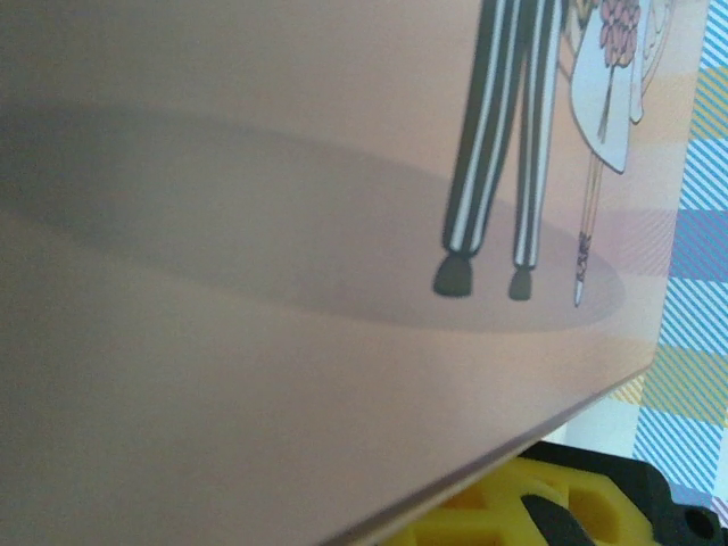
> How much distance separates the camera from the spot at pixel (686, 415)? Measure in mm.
560 mm.
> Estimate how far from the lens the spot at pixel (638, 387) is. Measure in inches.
23.3 in.
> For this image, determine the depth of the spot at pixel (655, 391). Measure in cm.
58.0 cm.
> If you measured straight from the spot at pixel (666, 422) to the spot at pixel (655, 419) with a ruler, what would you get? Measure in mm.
11 mm.
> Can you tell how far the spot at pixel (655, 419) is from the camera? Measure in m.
0.580 m.
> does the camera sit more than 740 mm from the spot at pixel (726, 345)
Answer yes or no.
No.
